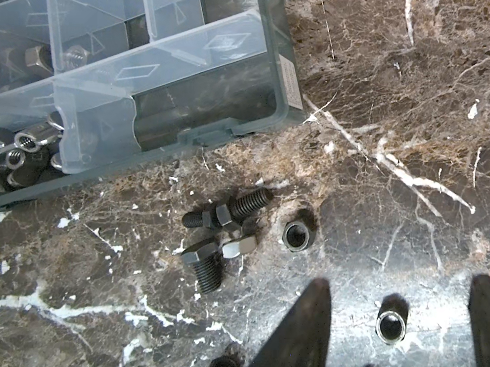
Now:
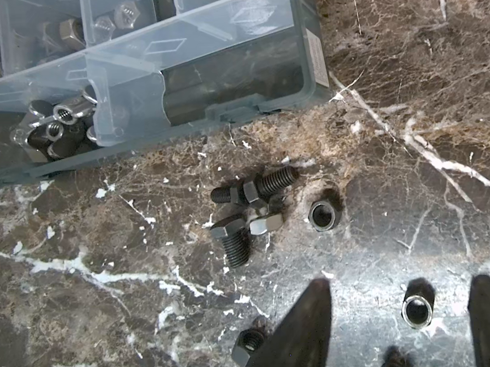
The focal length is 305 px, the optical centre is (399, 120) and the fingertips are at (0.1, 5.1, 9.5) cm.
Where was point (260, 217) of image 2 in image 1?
[233, 240]
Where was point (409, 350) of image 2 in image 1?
out of view
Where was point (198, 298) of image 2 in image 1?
[166, 328]
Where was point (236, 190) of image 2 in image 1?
[209, 214]
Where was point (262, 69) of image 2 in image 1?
[236, 92]
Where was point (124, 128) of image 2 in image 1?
[92, 155]
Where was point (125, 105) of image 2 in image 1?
[94, 131]
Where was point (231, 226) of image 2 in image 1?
[202, 250]
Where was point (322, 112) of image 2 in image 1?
[296, 133]
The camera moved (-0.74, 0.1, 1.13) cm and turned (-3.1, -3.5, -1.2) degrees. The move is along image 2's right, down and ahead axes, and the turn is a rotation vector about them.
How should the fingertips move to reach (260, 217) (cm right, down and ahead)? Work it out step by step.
Same point in image 1: (233, 240)
Lens distortion: small
With the camera's turn undone = (233, 240) rotated by (3.1, 3.5, 1.2) degrees = (257, 215)
Disparity in x = 257 - 260 = -3 px, too small to triangulate
Estimated depth ≈ 22.7 cm
Right of the camera ≈ -10.4 cm
Down from the camera ≈ 6.8 cm
From the fingertips = (right, down, depth) - fingertips = (-10.4, 6.8, 22.7) - (0.1, 5.1, 9.5) = (-10.5, 1.7, 13.2) cm
Would closing now pinch that exact spot? no
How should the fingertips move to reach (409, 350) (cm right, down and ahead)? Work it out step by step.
Same point in image 1: out of view, so can't triangulate
Estimated depth ≈ 21.4 cm
Right of the camera ≈ 0.7 cm
Down from the camera ≈ 15.1 cm
From the fingertips = (right, down, depth) - fingertips = (0.7, 15.1, 21.4) - (0.1, 5.1, 9.5) = (0.6, 10.0, 11.9) cm
Would closing now pinch that exact spot? no
